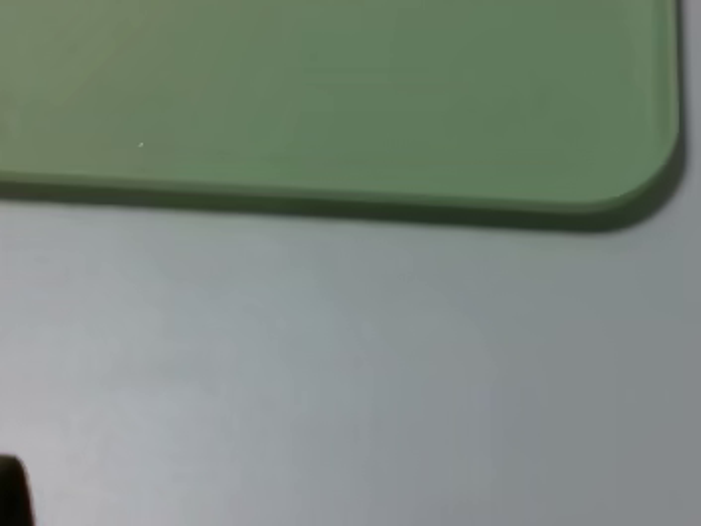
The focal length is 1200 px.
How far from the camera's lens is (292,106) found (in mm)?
394

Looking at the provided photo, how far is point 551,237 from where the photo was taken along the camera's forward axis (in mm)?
369

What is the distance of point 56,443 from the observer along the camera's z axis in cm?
35.7

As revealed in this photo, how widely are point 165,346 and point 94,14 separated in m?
0.12

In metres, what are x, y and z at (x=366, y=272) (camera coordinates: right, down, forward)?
(0.005, 0.003, 0.370)

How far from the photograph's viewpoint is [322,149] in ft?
1.27

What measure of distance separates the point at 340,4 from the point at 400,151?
61mm

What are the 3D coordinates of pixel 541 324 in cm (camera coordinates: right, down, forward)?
(5.7, 1.9, 35.8)

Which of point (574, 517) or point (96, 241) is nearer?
point (574, 517)

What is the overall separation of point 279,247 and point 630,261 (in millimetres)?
109

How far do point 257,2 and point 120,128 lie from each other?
0.210 ft

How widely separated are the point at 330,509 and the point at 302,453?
1.8cm

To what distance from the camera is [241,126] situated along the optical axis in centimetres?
39.3

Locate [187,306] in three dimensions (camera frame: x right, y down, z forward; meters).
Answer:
(-0.049, 0.013, 0.371)

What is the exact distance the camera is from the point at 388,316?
36.3cm

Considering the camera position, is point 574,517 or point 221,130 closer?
point 574,517

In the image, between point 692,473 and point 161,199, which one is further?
point 161,199

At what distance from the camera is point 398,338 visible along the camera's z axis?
36.0cm

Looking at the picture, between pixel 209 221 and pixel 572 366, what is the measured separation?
122 millimetres

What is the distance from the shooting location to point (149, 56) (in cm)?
40.7

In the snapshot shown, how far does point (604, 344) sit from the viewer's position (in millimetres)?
353
